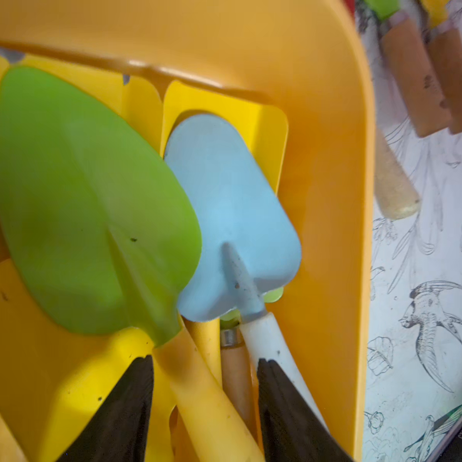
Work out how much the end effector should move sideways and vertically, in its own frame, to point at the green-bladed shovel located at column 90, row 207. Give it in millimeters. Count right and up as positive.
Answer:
[-46, 48]
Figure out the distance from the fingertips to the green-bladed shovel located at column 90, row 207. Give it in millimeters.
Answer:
74
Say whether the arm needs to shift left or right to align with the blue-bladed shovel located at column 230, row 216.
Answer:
right
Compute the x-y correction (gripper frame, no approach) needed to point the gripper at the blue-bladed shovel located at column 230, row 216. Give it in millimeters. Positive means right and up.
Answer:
[11, 35]
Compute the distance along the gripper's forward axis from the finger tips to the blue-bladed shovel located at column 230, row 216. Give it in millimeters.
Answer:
52
